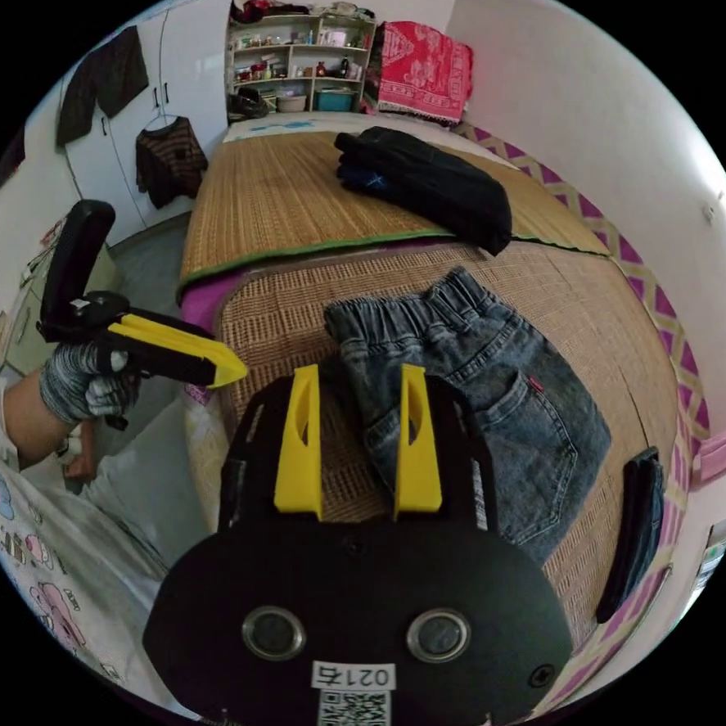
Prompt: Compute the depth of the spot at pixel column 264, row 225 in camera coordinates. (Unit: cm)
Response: 39.7

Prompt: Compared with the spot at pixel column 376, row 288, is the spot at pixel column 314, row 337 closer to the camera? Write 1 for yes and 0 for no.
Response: 1

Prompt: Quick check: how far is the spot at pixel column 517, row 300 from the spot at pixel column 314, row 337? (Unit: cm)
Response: 41.1

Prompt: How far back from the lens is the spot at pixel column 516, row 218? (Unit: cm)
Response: 61.5

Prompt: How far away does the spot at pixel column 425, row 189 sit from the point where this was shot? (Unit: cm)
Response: 40.4

